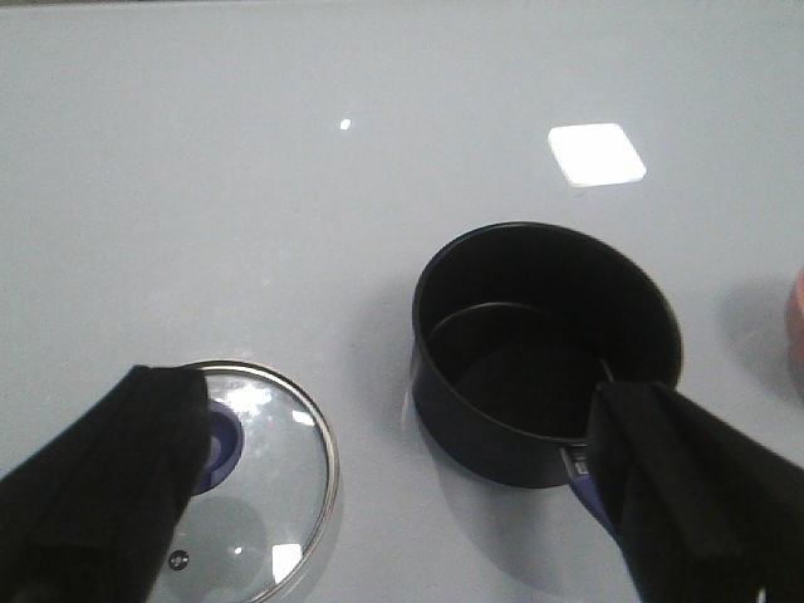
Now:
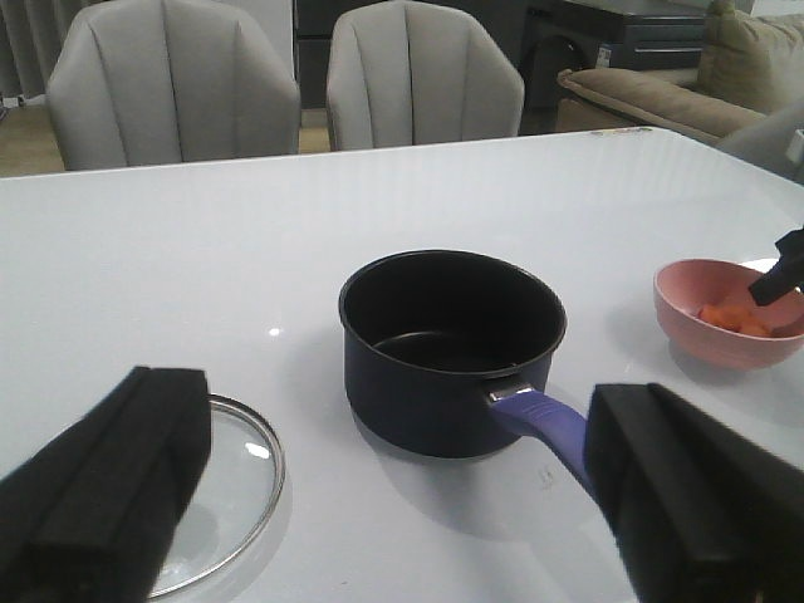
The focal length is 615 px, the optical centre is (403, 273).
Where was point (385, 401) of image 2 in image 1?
[451, 426]
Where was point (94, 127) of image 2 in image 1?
out of view
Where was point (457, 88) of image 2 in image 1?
out of view
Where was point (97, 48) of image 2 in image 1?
out of view
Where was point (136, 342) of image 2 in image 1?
[192, 274]
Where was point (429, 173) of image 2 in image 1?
[537, 47]
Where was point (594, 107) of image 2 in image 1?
out of view
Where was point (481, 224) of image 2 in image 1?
[591, 136]
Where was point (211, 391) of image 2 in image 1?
[268, 352]
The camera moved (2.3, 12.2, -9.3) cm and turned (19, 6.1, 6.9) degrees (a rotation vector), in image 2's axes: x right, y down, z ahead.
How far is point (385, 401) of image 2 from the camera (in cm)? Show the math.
In image 1: (451, 426)
Lens distortion: small
Corrected for the turn = (451, 426) rotated by (-19, -6.1, -6.9) degrees = (422, 666)
Disparity in y = 666 - 401 = 265 px
Pixels from centre = 666 - 273 = 393 px
Depth = (focal length * move down - pixels from centre * move ahead) / disparity = (615 * 12.2 - 393 * (-9.3)) / 265 = (7503 - (-3654.9)) / 265 = 11157.9 / 265 = 42.1 cm
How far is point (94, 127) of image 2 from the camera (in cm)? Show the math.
In image 1: out of view, so can't triangulate
Depth ≈ 117.0 cm
